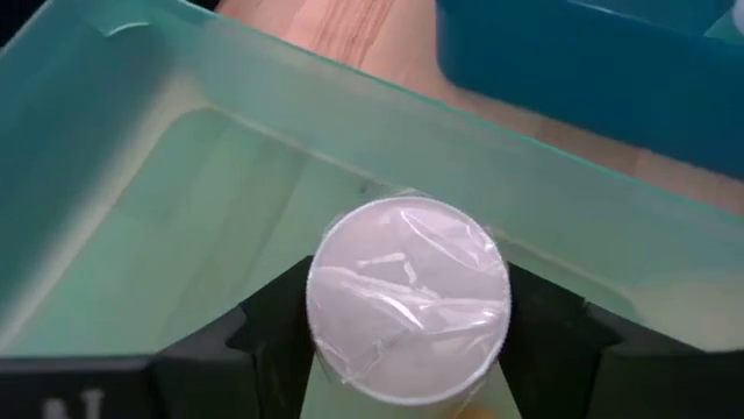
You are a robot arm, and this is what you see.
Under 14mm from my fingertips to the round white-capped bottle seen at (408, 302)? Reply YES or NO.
NO

